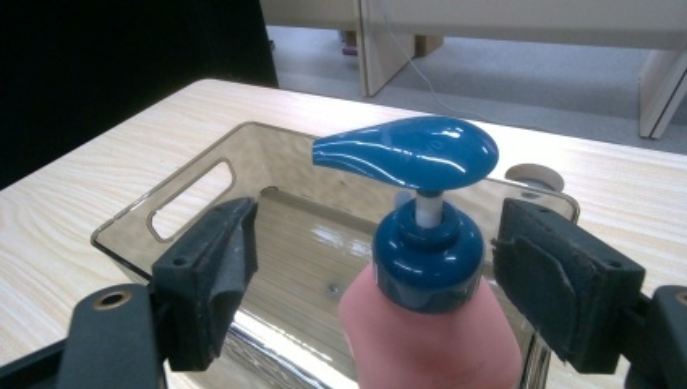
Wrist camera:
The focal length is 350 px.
**Question:** the depth at the spot at [310, 49]?
**Answer:** Looks like 92.8 inches.

**Question:** How far off is the spot at [360, 363] from whoever took this picture?
**Answer:** Depth: 5.6 inches.

**Question:** The spot at [311, 89] and the pink pump bottle at [430, 341]: which is further from the camera?
**Answer:** The spot at [311, 89].

